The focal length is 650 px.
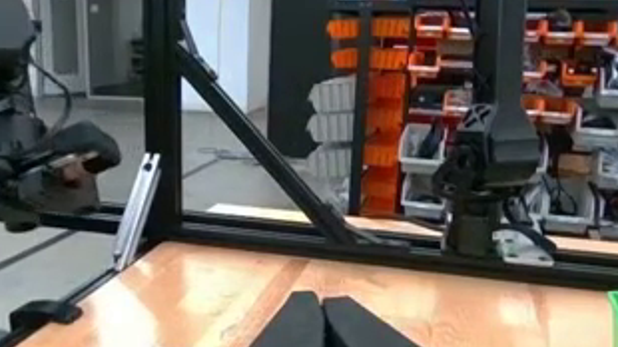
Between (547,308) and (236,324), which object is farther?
(547,308)

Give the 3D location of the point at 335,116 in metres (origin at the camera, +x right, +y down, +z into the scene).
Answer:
(0.106, -0.240, 2.783)

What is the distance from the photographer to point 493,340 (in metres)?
0.556

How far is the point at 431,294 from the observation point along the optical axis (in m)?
0.652

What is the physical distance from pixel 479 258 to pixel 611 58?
5.450 ft

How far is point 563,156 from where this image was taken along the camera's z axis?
2.262 m

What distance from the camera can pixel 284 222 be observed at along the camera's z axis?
2.603 feet

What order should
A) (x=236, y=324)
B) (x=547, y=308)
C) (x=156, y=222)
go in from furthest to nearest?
(x=156, y=222), (x=547, y=308), (x=236, y=324)

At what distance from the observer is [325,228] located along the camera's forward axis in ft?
2.429

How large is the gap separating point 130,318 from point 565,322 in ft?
1.297

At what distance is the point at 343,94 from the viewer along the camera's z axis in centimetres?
272.4

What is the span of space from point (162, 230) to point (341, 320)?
0.699 meters

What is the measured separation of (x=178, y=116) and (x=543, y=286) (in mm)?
443

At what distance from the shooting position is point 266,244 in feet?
2.449

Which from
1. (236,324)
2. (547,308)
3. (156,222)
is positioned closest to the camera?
(236,324)

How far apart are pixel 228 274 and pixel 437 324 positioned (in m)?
0.225

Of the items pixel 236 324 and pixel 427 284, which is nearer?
pixel 236 324

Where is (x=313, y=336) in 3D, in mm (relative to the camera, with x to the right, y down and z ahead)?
(0, 22, 85)

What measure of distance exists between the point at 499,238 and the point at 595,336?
171 millimetres

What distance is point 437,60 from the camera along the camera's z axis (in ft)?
7.801

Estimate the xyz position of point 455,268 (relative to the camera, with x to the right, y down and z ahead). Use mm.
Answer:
(156, 103, 706)

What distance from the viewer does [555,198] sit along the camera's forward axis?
7.525ft

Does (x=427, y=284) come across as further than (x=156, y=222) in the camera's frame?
No
